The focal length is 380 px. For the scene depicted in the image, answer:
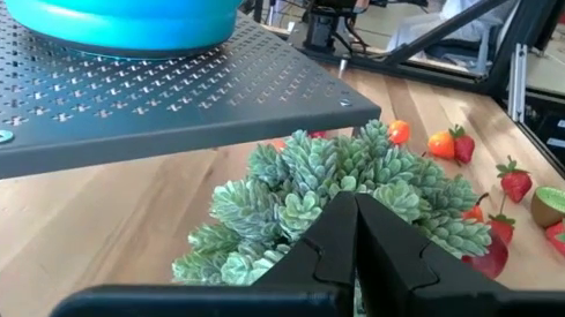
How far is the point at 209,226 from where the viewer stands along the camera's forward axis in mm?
201

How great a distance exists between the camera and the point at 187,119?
199mm

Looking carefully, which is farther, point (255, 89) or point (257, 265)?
point (255, 89)

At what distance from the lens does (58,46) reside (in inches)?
9.97

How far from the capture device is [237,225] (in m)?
0.168

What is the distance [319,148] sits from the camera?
0.180 m

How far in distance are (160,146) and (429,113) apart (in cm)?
56.5

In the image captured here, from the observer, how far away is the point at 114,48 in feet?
0.777

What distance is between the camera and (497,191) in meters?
0.453

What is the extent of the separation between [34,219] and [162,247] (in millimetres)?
106

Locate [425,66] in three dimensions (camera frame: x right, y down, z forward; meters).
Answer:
(0.327, -0.211, 0.822)

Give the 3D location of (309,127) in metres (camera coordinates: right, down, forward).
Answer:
(0.017, -0.019, 0.229)

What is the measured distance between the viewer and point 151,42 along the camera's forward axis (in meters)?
0.238

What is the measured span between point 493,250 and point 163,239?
279 mm

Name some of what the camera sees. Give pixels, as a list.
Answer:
- potted plant [339, 187]

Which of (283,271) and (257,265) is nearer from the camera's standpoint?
(283,271)

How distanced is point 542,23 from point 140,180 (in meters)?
0.791

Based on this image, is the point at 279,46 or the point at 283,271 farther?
the point at 279,46
